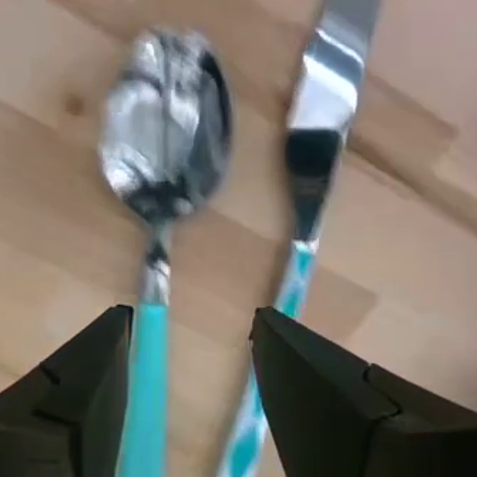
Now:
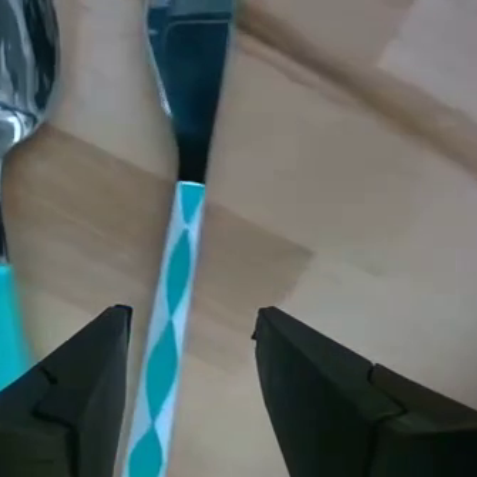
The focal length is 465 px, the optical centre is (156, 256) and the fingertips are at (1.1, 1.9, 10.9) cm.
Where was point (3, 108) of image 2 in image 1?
[177, 193]
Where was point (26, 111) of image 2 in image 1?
[193, 197]
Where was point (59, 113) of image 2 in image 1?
[216, 201]
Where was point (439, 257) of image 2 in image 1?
[462, 300]
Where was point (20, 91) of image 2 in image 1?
[192, 182]
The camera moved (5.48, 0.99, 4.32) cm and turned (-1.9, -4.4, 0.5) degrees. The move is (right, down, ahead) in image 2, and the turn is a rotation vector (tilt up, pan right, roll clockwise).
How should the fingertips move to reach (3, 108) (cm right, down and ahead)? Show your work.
Match in image 1: (177, 193)
Lens distortion: small
Without the rotation = (177, 193) rotated by (1.9, 4.4, -0.5) degrees = (213, 176)
Parallax in x = 213 - 3 = 210 px
Pixels from centre = 213 - 156 = 57 px
Depth = (focal length * move right - pixels from centre * move ahead) / parallax = (465 * 5.48 - 57 * 4.32) / 210 = (2548.2 - 246.24) / 210 = 2301.96 / 210 = 11.0 cm
Right of the camera = (x - centre x) * depth / focal length = (3 - 156) * 11.0 / 465 = -3.6 cm
Down from the camera = (y - centre y) * depth / focal length = (108 - 256) * 11.0 / 465 = -3.5 cm
From the fingertips = (right, down, depth) - fingertips = (-3.6, -3.5, 11.0) - (1.1, 1.9, 10.9) = (-4.7, -5.4, 0.1) cm
Between the fingers? no
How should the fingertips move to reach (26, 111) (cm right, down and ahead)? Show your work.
Match in image 1: (193, 197)
Lens distortion: small
Without the rotation = (193, 197) rotated by (1.9, 4.4, -0.5) degrees = (229, 180)
Parallax in x = 229 - 26 = 203 px
Pixels from centre = 229 - 156 = 73 px
Depth = (focal length * move right - pixels from centre * move ahead) / parallax = (465 * 5.48 - 73 * 4.32) / 203 = (2548.2 - 315.36) / 203 = 2232.84 / 203 = 11.0 cm
Right of the camera = (x - centre x) * depth / focal length = (26 - 156) * 11.0 / 465 = -3.1 cm
Down from the camera = (y - centre y) * depth / focal length = (111 - 256) * 11.0 / 465 = -3.4 cm
From the fingertips = (right, down, depth) - fingertips = (-3.1, -3.4, 11.0) - (1.1, 1.9, 10.9) = (-4.2, -5.3, 0.1) cm
Between the fingers? no
